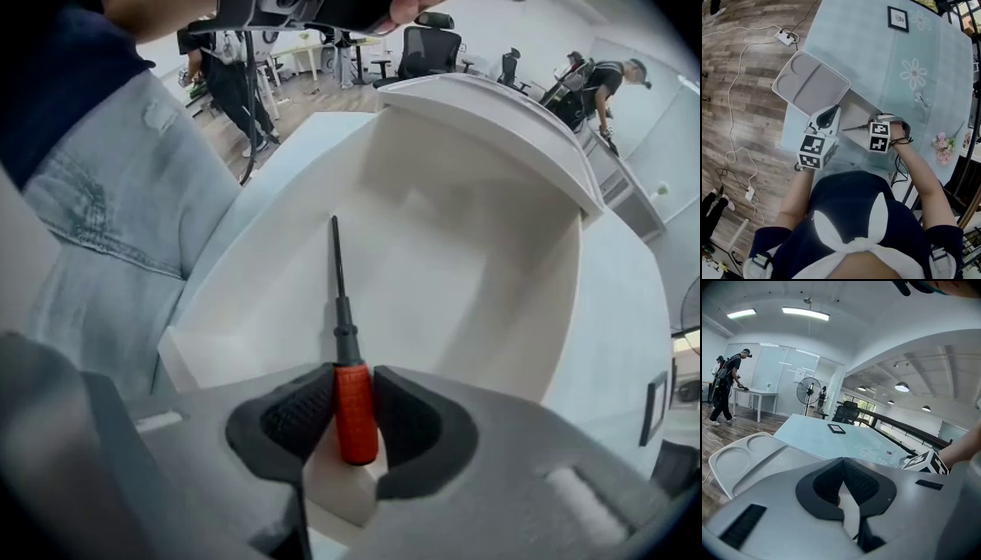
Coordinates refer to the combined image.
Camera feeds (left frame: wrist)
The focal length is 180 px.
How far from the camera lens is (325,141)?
21.9 cm

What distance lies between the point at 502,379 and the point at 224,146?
2444 mm

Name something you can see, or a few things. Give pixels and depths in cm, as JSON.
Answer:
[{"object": "screwdriver", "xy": [354, 407], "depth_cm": 9.8}, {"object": "box", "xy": [479, 241], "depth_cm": 12.6}]

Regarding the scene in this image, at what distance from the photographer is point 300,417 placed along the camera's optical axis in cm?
7.2

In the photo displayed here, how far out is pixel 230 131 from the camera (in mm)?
1525

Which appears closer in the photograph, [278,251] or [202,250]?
[278,251]

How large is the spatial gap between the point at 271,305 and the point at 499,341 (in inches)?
6.77

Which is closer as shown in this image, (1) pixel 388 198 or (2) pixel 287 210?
(2) pixel 287 210

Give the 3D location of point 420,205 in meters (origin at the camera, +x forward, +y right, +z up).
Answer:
(0.147, 0.064, 0.067)

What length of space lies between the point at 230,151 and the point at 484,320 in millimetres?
2203

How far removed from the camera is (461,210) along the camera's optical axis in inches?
5.38

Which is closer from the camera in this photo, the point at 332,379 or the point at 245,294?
the point at 332,379

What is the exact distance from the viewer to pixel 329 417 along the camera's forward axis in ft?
0.316

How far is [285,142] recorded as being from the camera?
23.4 cm

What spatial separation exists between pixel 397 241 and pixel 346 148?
0.082 metres

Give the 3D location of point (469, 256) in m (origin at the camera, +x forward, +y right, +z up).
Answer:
(0.124, 0.095, 0.018)

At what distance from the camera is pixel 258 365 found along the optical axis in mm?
120

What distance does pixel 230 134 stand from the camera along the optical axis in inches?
59.07
